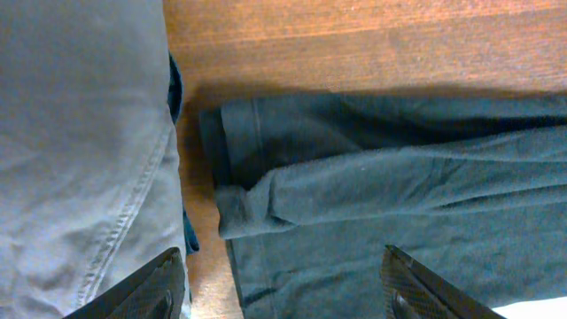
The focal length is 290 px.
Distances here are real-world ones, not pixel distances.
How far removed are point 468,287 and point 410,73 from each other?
0.185 meters

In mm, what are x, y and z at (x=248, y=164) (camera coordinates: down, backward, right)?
(3, -205, -26)

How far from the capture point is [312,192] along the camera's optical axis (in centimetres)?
19.8

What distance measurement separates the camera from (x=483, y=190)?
0.218m

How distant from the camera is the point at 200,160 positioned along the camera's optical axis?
21.1 cm

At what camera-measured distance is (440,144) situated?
0.204 metres

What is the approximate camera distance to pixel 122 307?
0.061 metres

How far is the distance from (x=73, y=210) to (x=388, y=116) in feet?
0.647

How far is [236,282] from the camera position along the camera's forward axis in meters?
0.231

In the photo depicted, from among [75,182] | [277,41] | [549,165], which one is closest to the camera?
[75,182]

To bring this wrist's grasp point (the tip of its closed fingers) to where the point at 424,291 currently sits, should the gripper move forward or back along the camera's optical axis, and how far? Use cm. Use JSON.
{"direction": "back", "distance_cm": 2.8}

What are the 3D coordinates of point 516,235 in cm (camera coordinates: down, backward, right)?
(6.2, -23.4, 19.1)

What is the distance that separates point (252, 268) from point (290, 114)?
4.94 inches

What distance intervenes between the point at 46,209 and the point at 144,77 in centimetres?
7.3

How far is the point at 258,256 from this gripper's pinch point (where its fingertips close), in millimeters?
141

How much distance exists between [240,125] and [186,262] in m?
0.118

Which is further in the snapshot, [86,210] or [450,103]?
[450,103]

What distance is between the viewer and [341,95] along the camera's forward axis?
0.206 meters

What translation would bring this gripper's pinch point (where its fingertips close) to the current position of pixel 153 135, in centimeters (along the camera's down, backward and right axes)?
(-4.5, -4.1, -6.1)

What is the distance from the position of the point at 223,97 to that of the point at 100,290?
0.134 m

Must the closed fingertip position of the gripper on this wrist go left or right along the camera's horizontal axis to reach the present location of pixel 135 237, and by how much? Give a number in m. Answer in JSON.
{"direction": "left", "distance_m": 0.071}

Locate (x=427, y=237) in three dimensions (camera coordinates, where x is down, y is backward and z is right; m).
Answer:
(0.063, -0.231, 0.115)

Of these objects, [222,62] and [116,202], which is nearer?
[116,202]

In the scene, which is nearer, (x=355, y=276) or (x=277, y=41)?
(x=277, y=41)

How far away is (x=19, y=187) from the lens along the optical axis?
124 mm

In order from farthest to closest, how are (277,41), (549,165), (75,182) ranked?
(549,165), (277,41), (75,182)

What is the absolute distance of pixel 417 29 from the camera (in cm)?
20.1
